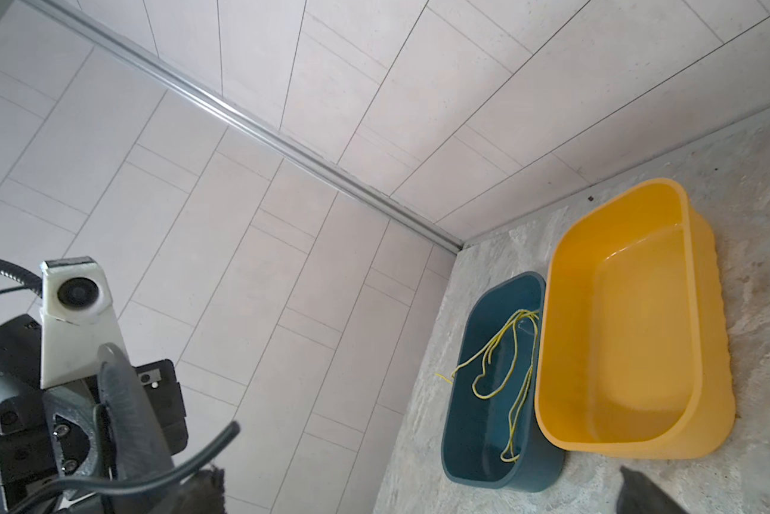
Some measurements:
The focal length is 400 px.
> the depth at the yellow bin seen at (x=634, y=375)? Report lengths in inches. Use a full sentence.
From the viewpoint of this photo, the yellow bin seen at (x=634, y=375) is 15.5 inches away.
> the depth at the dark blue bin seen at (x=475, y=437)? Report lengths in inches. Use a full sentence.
From the viewpoint of this photo, the dark blue bin seen at (x=475, y=437) is 21.3 inches away.
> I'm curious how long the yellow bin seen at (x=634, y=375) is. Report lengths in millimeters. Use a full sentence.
Physically, the yellow bin seen at (x=634, y=375) is about 248 millimeters in length.
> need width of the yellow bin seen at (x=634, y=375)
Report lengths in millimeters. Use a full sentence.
The yellow bin seen at (x=634, y=375) is approximately 167 millimeters in width.
